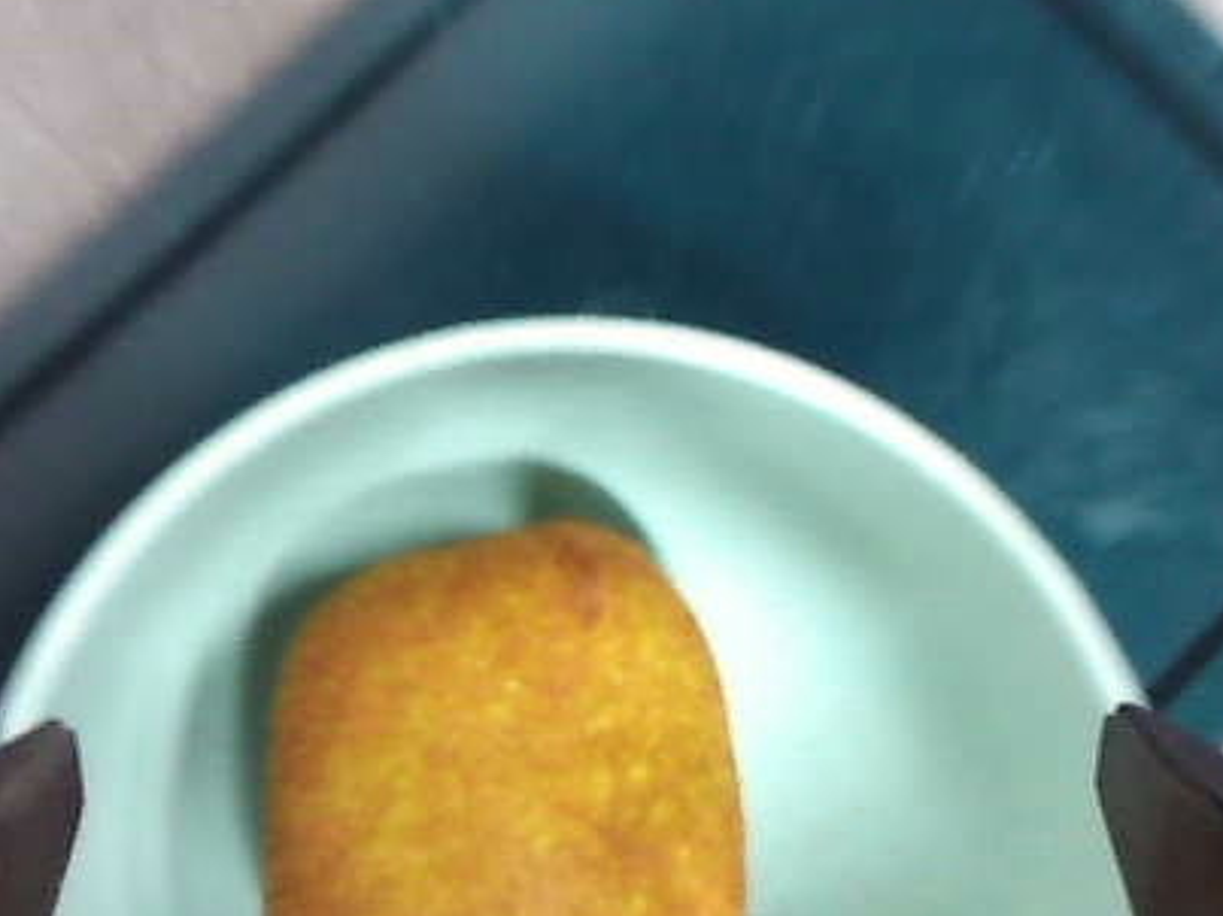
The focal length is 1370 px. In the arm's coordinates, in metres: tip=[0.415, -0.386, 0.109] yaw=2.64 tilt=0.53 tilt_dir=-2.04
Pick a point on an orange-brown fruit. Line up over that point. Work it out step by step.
Orange-brown fruit: pixel (505, 829)
Spot straight below the gripper: (612, 734)
Gap right in the picture ~ -0.012 m
Gap up in the picture ~ -0.010 m
Picture right, in the arm's axes = (cos(yaw), sin(yaw)) = (cos(2.64), sin(2.64)) = (-0.877, 0.481)
Picture up, in the arm's axes = (-sin(yaw), cos(yaw)) = (-0.481, -0.877)
Move = gap right * picture right + gap up * picture up = -0.012 * (-0.877, 0.481) + (-0.010) * (-0.481, -0.877) = (0.015, 0.003) m
Goal = tip + move = (0.415, -0.386) + (0.015, 0.003) = (0.430, -0.383) m
Distance to move = sqrt(0.015**2 + 0.003**2) = 0.015 m
Lined up already (within 0.02 m)? 0.015 < 0.02, so yes
